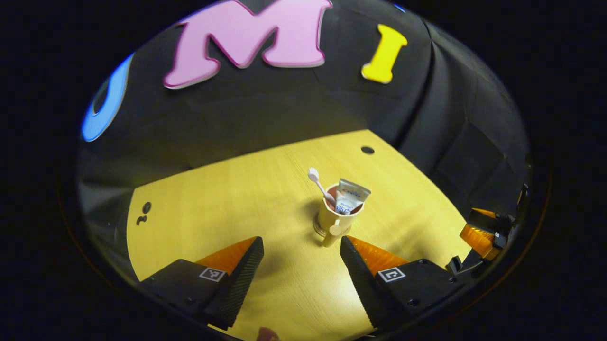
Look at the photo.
If I'm looking through this camera, how far away is the wooden desktop located at x=227, y=209?
Answer:
Close to 35.1 centimetres.
Compare the depth of the spot at pixel x=235, y=203 and the spot at pixel x=265, y=285; which is closer to the camera?
Answer:
Should be the spot at pixel x=265, y=285.
Range to the beige cup located at x=331, y=217?
Answer:
24.7 centimetres, roughly.
Find the distance between the spot at pixel x=237, y=266 and the beige cup located at x=331, y=217.
Answer:
Just about 19.2 centimetres.
The spot at pixel x=424, y=148 and the spot at pixel x=402, y=183: which one is nearer to the camera?
Answer:
The spot at pixel x=402, y=183 is in front.
Could you estimate how much farther the spot at pixel x=289, y=163 is from the camera than the spot at pixel x=237, y=266?
Answer:
Just about 39.3 centimetres.
